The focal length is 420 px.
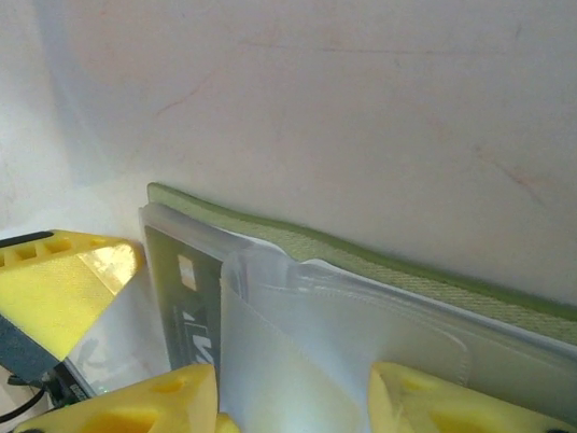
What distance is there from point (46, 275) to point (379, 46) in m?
0.153

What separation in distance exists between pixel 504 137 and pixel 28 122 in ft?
0.903

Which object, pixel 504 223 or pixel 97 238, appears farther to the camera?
pixel 97 238

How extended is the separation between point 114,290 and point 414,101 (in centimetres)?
15.6

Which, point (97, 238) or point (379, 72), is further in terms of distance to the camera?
point (97, 238)

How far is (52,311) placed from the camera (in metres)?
0.174

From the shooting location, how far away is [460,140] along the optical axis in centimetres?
7.4

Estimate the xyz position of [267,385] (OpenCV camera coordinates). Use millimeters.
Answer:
(-6, 49, 121)

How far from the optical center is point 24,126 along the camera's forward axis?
270 mm

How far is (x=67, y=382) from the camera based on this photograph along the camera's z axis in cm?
39.6

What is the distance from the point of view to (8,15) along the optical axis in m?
0.229

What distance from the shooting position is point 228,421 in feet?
0.358

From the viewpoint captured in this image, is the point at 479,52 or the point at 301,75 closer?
the point at 479,52

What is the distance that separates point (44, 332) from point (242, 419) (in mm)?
100

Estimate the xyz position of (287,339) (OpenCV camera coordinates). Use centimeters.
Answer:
(0.0, 3.3, 11.2)

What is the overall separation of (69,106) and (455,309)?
0.195 metres

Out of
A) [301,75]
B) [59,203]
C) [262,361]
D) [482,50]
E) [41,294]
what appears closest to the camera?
[482,50]

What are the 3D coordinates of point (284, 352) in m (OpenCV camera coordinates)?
(-0.001, 0.037, 0.114)

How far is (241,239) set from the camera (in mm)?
118

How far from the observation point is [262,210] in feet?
0.389

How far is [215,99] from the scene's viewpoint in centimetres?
12.0

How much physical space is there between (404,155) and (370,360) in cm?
4.8

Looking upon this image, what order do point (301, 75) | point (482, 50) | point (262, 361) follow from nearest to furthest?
point (482, 50) < point (301, 75) < point (262, 361)
